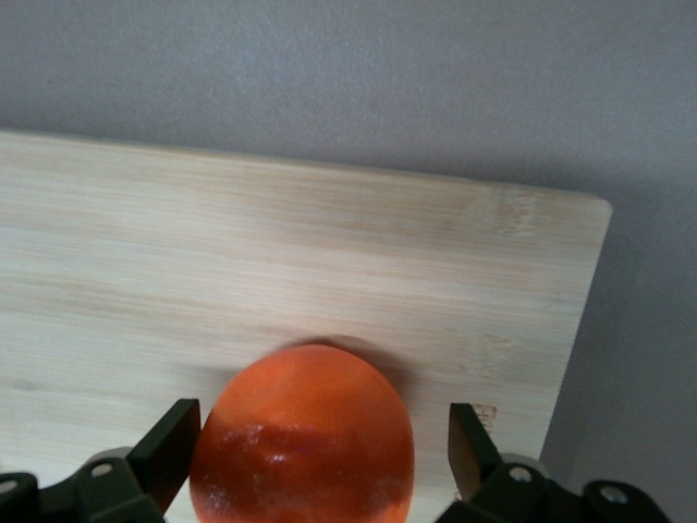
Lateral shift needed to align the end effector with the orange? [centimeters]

Left 0.4 centimeters

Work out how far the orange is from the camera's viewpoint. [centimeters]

Around 12.4 centimeters

